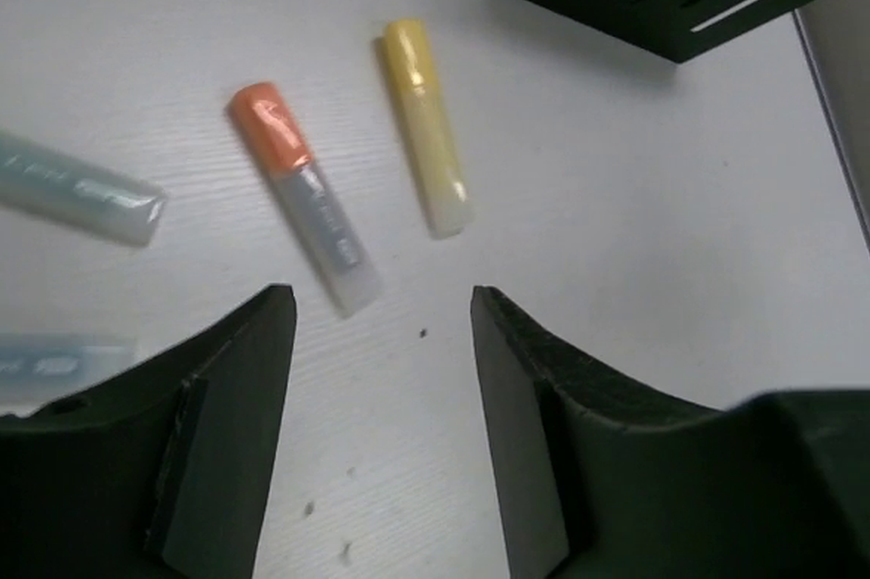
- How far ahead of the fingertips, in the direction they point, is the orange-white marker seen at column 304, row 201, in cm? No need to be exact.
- 10 cm.
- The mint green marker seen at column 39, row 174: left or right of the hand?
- Left!
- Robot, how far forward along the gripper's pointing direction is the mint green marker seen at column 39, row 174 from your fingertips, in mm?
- Estimated 80 mm.
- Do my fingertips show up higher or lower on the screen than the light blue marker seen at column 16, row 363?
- In the image, the fingertips appear higher than the light blue marker seen at column 16, row 363.
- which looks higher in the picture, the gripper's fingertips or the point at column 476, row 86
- The point at column 476, row 86 is higher in the picture.
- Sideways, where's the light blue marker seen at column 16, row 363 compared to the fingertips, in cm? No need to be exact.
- About 14 cm to the left, I think.
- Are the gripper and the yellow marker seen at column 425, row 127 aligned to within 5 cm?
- No
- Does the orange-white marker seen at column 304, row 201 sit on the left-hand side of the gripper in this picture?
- Yes
